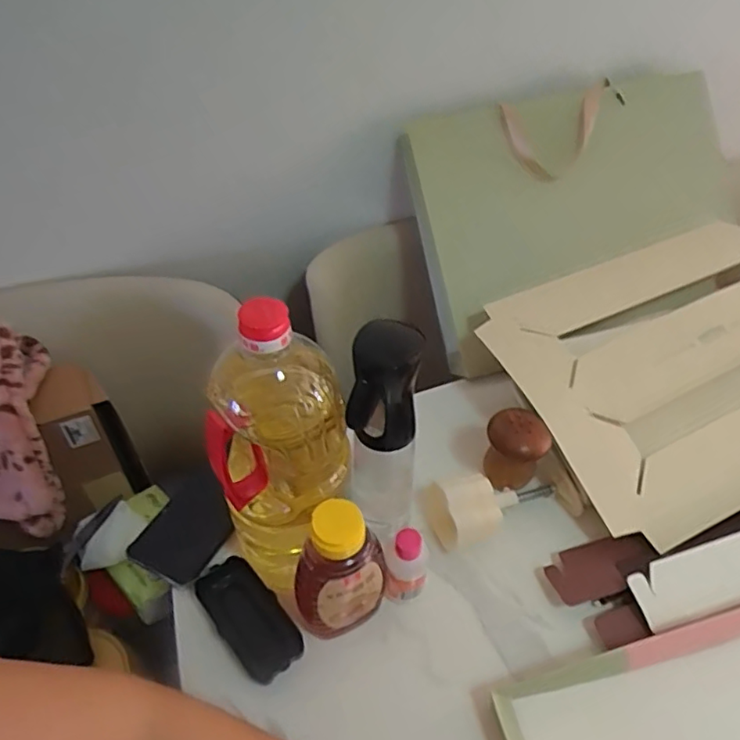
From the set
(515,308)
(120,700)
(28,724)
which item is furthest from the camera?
(515,308)

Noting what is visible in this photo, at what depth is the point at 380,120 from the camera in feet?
2.514

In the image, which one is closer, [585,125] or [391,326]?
[391,326]

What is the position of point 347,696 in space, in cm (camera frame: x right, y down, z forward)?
(-1.9, 27.3, 49.9)

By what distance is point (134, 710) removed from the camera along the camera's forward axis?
0.345 metres

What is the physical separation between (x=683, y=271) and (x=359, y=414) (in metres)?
0.489

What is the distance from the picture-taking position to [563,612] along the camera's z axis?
0.542m

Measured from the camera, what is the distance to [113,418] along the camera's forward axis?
2.239 feet

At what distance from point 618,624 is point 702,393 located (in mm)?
245

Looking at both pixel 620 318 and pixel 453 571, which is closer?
pixel 453 571

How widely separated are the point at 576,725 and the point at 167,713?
38.4 cm

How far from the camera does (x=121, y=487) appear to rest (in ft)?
2.415

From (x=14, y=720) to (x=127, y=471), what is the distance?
0.445 metres

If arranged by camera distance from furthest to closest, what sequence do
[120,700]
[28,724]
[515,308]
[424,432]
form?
[424,432]
[515,308]
[120,700]
[28,724]

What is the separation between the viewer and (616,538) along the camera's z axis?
0.564 metres

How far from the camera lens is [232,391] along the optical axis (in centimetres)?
47.8

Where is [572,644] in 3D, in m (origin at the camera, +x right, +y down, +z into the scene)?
(0.177, 0.241, 0.524)

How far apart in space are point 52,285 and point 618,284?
696 millimetres

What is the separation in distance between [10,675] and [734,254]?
0.822m

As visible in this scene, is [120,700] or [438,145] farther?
[438,145]

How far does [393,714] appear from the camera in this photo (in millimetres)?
485

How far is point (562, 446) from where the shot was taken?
588 mm

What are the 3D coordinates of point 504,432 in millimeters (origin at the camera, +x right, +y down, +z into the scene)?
(132, 61, 590)
